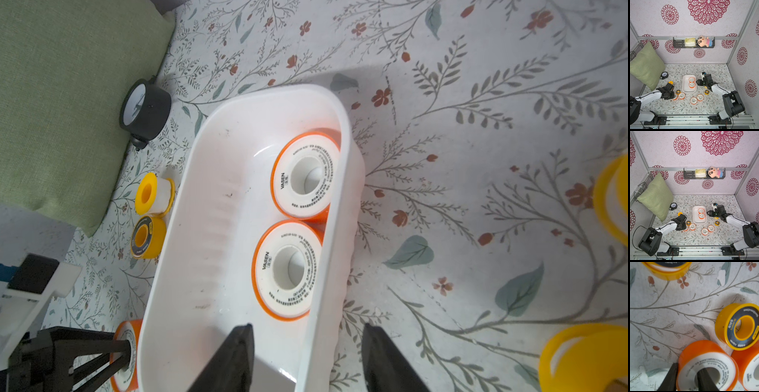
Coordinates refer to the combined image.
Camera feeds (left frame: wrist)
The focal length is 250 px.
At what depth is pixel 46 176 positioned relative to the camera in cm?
37.7

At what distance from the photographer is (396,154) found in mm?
203

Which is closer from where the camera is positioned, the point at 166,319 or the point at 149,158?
the point at 166,319

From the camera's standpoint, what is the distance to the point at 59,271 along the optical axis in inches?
9.37

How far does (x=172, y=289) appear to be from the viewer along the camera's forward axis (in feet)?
0.731

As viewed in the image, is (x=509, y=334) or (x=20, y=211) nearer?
(x=509, y=334)

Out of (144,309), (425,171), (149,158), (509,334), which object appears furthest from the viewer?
(149,158)

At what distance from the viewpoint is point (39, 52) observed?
0.338 meters

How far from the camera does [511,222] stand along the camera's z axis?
15.7cm

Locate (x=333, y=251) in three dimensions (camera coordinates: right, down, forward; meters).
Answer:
(0.011, 0.030, 0.144)

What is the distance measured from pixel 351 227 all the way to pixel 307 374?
9.2cm

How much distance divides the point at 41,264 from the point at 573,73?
0.445 metres

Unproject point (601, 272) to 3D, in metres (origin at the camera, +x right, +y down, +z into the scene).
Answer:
(0.148, 0.037, 0.133)

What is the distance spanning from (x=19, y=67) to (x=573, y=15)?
59.1 cm

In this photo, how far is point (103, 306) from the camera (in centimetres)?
38.4

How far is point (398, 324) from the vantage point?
0.173m

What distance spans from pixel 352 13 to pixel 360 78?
0.077 meters
